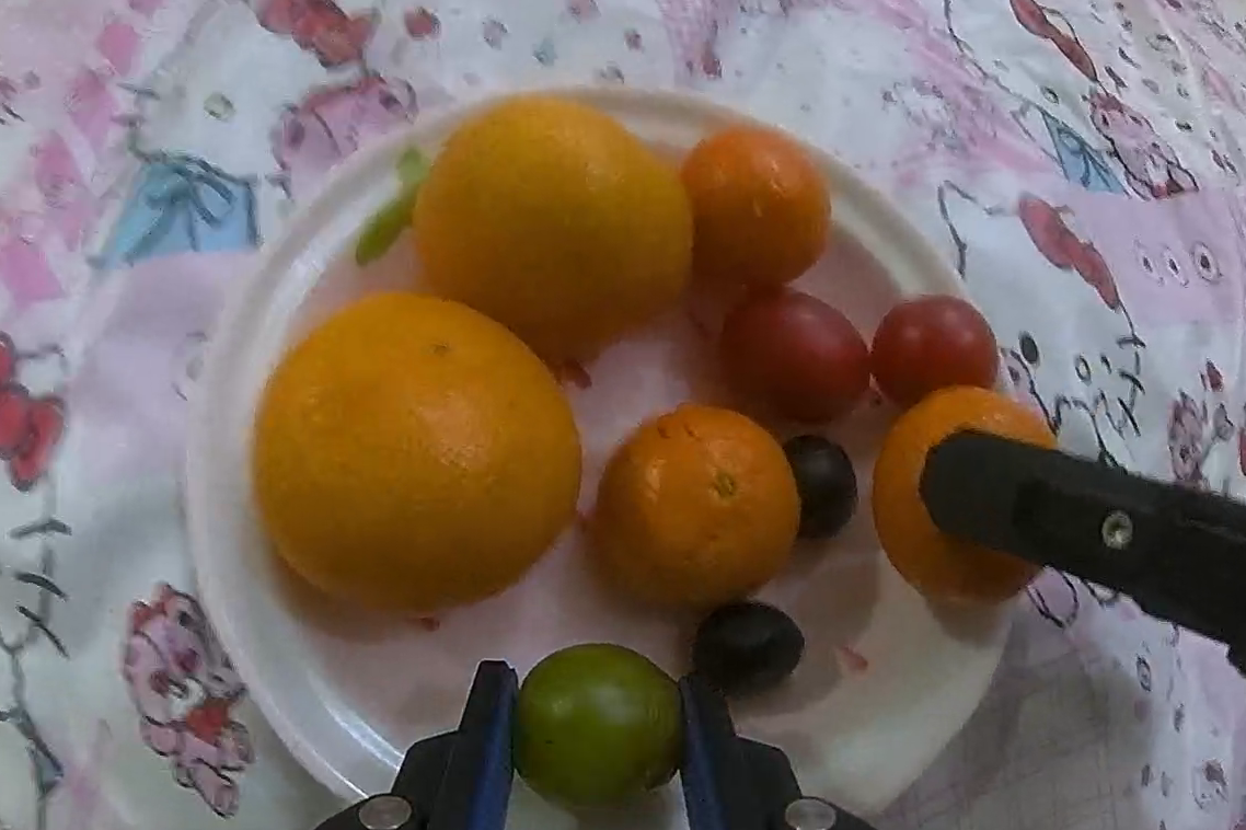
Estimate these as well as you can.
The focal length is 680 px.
Q: For my lab report, what is the width of the orange at pixel [415, 444]?
A. 1.4 inches B. 2.3 inches
A: B
Q: Pick the farther one: the orange at pixel [415, 444] or the white plate.
A. the orange B. the white plate
A: B
